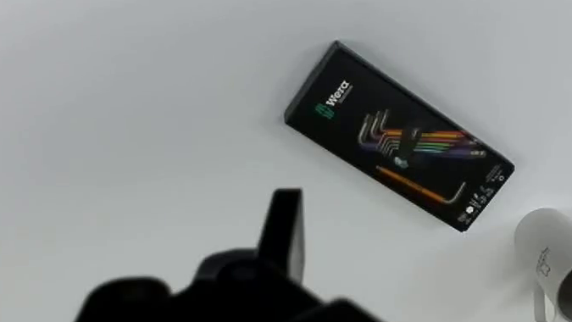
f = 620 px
Find the light-grey mug and give the pixel.
<557, 246>
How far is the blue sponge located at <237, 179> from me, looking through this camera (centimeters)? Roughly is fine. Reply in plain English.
No blue sponge in view, so I can't say.
